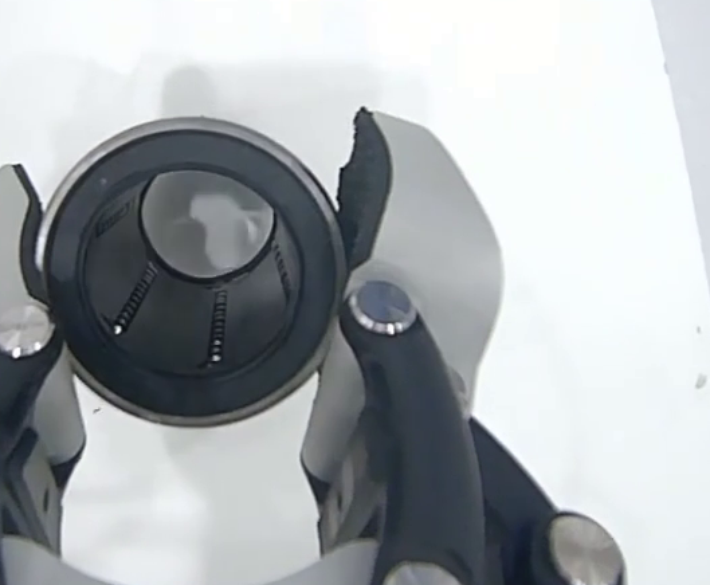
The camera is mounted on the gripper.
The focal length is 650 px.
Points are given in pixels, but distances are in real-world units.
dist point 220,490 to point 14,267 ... 12.5 cm
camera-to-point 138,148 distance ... 9.4 cm
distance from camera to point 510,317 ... 19.4 cm
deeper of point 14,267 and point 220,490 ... Point 220,490
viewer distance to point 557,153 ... 18.2 cm
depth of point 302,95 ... 16.8 cm
